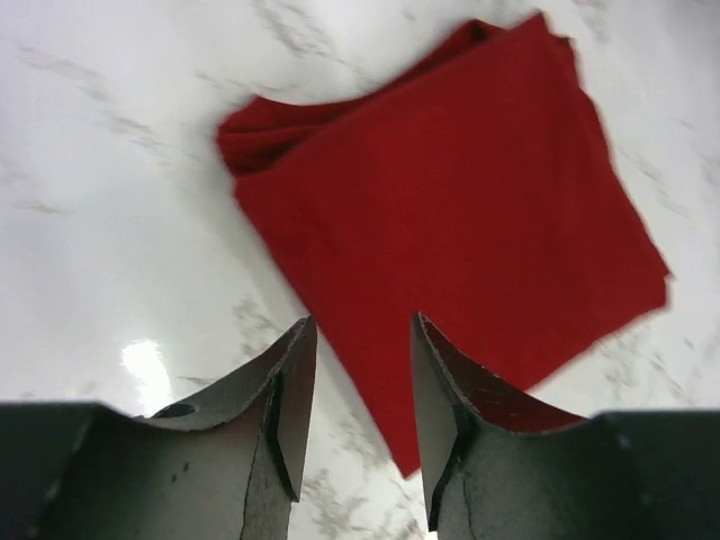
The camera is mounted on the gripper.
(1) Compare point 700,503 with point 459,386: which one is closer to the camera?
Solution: From the camera's viewpoint, the closer of point 700,503 and point 459,386 is point 700,503.
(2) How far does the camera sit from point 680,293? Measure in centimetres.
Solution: Along the camera's viewing axis, point 680,293 is 36.2 centimeters out.
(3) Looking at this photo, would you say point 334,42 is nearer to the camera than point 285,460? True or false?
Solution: false
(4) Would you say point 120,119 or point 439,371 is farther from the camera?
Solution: Of the two, point 120,119 and point 439,371, the farther is point 120,119.
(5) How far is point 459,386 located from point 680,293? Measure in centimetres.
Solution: Going straight from point 459,386 to point 680,293 covers 36.6 centimeters.
